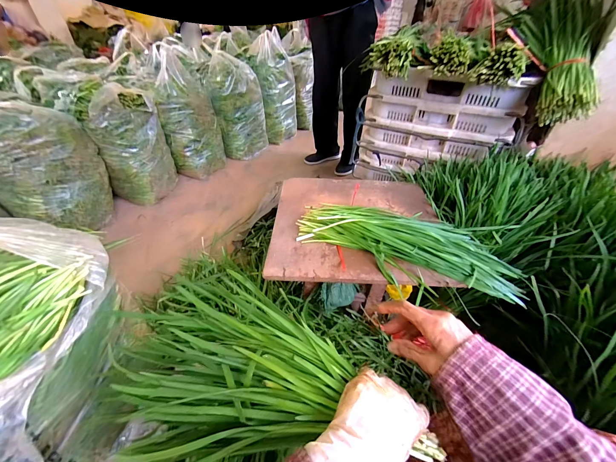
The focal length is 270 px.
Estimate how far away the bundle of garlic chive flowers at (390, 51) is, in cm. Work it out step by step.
Opposite edges: (361, 65), (426, 31)
Actual span: about 21.9 cm
Span in pixels = sqrt((426 - 361)^2 + (65 - 31)^2) = 73 px
Distance from the camera = focal length * actual span / span in pixels = 270 * 21.9 / 73 = 81.0 cm
